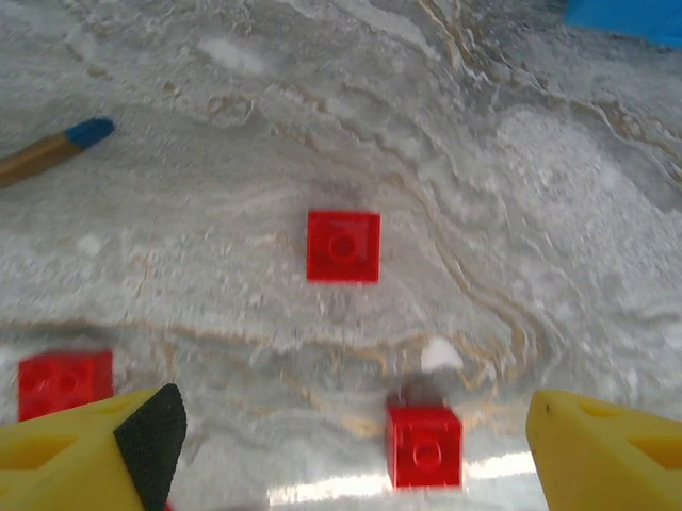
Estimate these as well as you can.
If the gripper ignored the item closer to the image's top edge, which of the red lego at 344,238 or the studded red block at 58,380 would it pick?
The studded red block.

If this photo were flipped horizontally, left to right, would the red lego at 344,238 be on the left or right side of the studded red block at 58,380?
Left.

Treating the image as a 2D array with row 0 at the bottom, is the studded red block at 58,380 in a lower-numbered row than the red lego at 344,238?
Yes.

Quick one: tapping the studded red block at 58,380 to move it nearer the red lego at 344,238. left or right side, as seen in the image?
Left.

